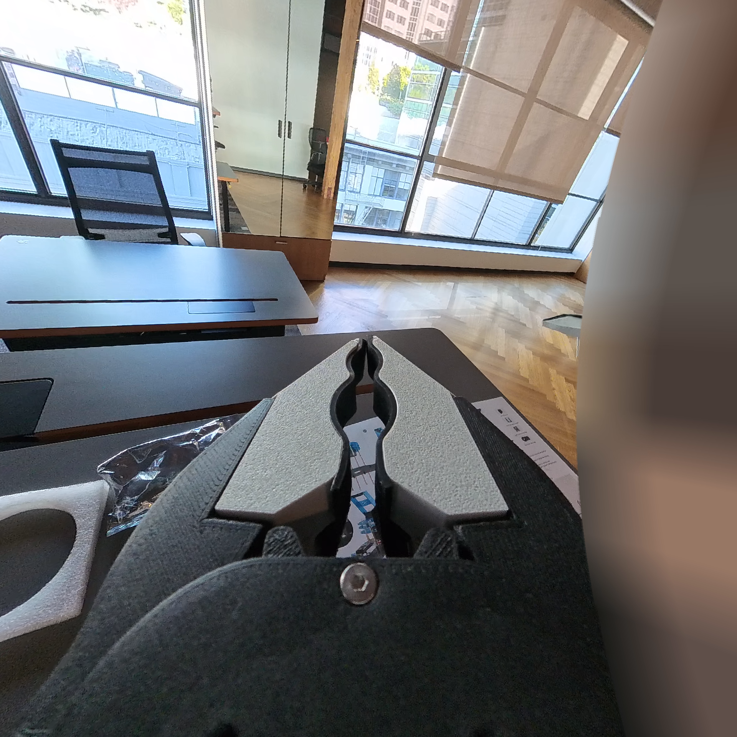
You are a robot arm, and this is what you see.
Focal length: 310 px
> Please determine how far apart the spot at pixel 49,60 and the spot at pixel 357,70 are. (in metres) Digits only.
2.184
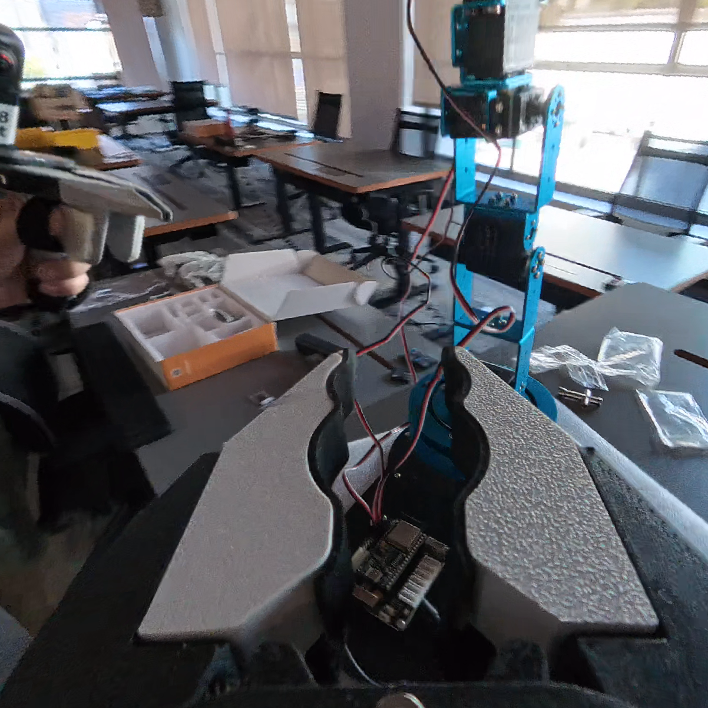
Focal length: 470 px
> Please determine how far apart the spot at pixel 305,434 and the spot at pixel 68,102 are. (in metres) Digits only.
4.772
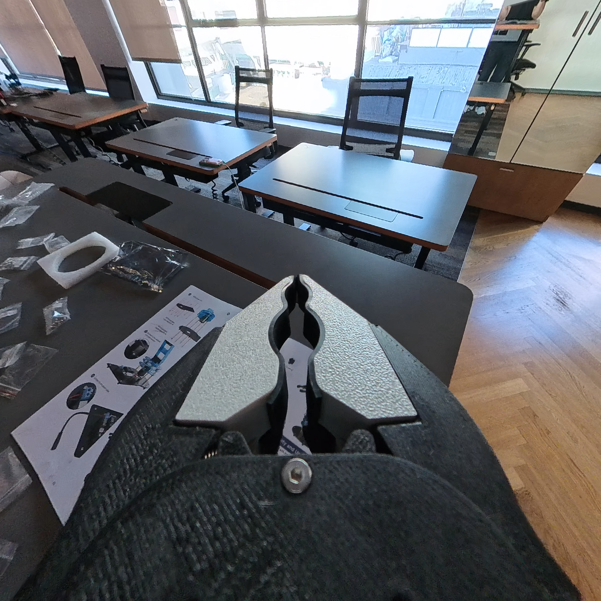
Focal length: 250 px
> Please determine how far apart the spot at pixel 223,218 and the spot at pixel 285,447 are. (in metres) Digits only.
0.498
